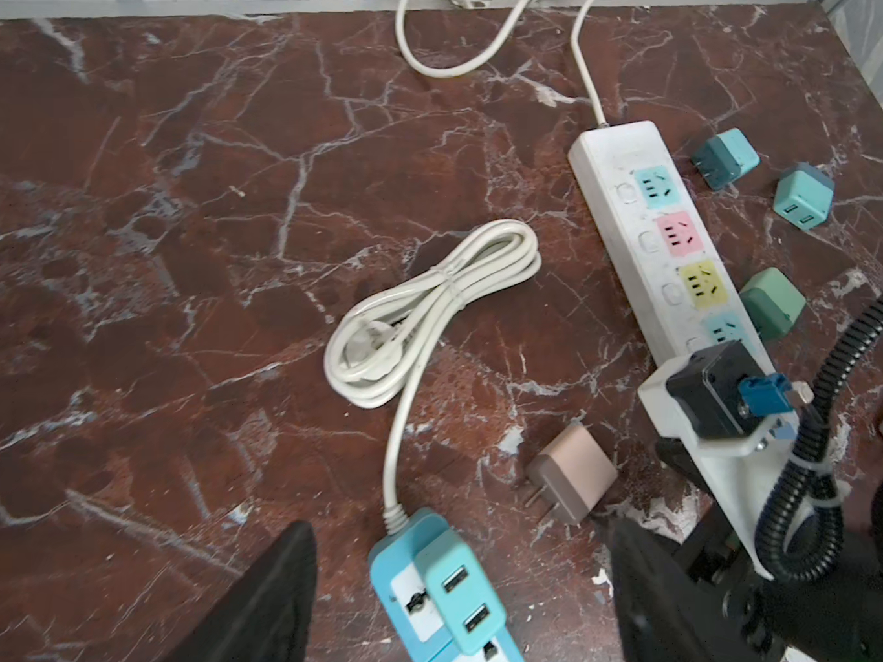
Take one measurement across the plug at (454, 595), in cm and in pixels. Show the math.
True size ≈ 2.6 cm
Edge pixels: (435, 606), (486, 578)
Apparent size = sqrt((486 - 435)^2 + (606 - 578)^2) = 58 px
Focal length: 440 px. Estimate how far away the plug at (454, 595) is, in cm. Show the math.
Depth = focal length * true size / apparent size = 440 * 2.6 / 58 = 19.7 cm
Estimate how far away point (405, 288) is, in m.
0.293
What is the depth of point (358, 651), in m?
0.249
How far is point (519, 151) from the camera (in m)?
0.384
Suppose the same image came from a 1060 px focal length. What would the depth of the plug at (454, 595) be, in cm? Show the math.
Depth = focal length * true size / apparent size = 1060 * 2.6 / 58 = 47.5 cm
